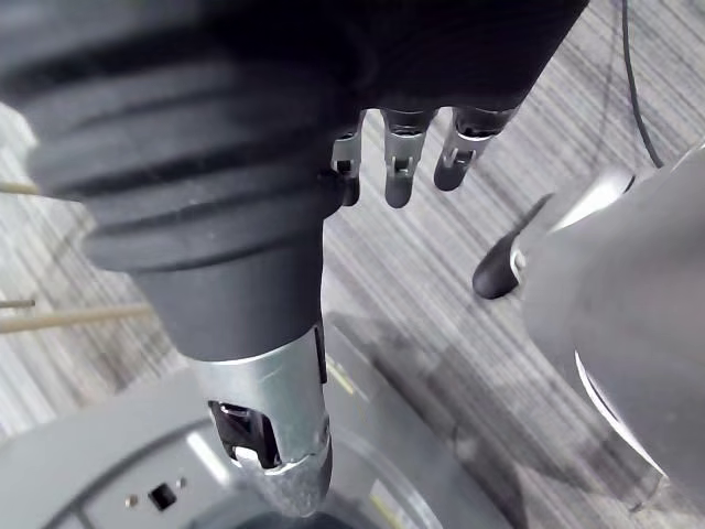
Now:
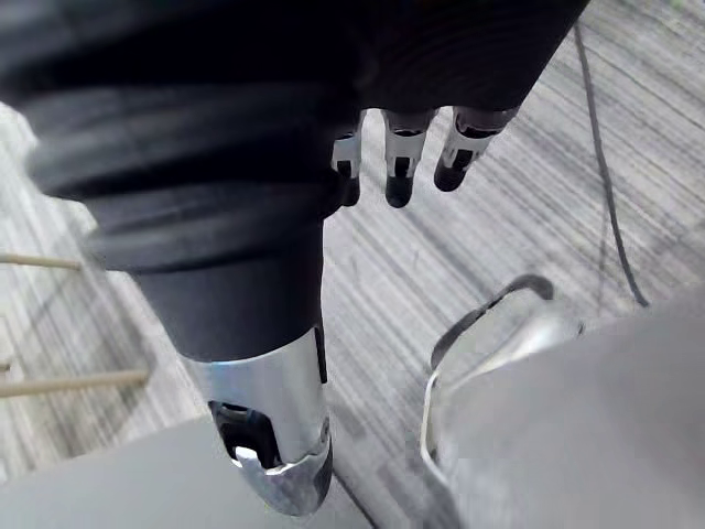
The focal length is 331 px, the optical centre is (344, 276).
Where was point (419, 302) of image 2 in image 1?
[461, 229]
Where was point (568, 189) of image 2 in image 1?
[606, 123]
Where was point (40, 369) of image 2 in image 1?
[70, 302]
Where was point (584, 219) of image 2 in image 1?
[617, 152]
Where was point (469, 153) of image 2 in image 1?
on the gripper
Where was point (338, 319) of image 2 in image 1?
[380, 244]
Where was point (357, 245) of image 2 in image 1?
hidden
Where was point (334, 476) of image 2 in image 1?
[381, 379]
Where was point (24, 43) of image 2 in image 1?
on the gripper
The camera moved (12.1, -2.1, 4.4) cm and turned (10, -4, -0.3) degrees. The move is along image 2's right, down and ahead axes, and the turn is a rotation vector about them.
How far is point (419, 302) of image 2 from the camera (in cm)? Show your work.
Same point in image 1: (461, 229)
Lens distortion: small
Without the rotation = (461, 229) rotated by (-10, 4, 0.3) degrees = (487, 287)
Shift in x = 487 - 419 = 68 px
Pixels from centre = 487 - 344 = 143 px
Depth = (focal length × move right - pixels from centre × move ahead) / shift = (331 × 12.1 - 143 × 4.4) / 68 = (4005.1 - 629.2) / 68 = 3375.9 / 68 = 49.6 cm
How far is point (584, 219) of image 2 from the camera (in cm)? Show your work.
Same point in image 1: (617, 152)
Lens distortion: small
Without the rotation = (617, 152) rotated by (-10, 4, 0.3) degrees = (644, 210)
Shift in x = 644 - 584 = 60 px
Pixels from centre = 644 - 344 = 300 px
Depth = (focal length × move right - pixels from centre × move ahead) / shift = (331 × 12.1 - 300 × 4.4) / 60 = (4005.1 - 1320) / 60 = 2685.1 / 60 = 44.8 cm
